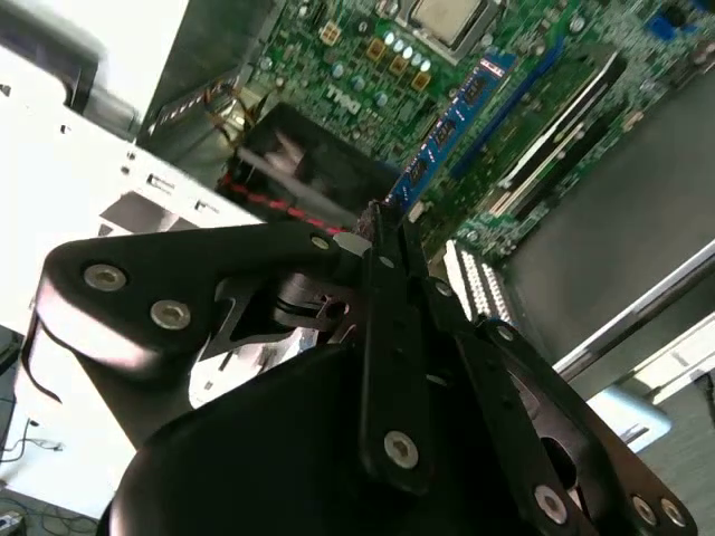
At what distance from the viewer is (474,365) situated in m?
0.09

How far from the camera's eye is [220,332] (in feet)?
0.32

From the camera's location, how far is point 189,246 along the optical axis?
9.1cm

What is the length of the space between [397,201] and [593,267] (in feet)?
0.58

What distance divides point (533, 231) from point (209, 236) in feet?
1.04

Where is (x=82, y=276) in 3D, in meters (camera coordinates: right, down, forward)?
(-0.045, 0.002, 0.072)

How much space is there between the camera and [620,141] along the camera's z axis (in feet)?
1.04

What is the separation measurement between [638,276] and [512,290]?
0.12 m

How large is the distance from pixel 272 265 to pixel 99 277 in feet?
0.12

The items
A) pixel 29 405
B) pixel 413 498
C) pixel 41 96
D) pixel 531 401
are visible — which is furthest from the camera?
pixel 41 96

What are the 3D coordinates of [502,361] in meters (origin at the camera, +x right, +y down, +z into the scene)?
(0.033, 0.022, 0.100)

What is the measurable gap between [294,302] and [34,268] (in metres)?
0.44

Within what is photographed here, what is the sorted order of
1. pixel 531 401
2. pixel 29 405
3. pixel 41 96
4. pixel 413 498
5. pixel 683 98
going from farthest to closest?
pixel 683 98
pixel 41 96
pixel 531 401
pixel 29 405
pixel 413 498

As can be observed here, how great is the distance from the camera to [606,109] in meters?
0.30

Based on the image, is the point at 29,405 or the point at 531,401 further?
the point at 531,401

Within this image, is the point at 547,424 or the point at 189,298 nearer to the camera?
the point at 189,298

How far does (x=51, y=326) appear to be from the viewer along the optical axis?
71mm

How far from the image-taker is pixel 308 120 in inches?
10.65

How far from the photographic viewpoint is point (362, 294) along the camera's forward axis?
0.11 metres

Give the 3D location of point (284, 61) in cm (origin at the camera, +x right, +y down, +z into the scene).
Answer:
(-5.0, -14.0, 30.4)

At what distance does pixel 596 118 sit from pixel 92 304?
337 millimetres

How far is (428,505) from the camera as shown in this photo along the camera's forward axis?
6.7 centimetres

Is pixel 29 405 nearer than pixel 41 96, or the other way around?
pixel 29 405
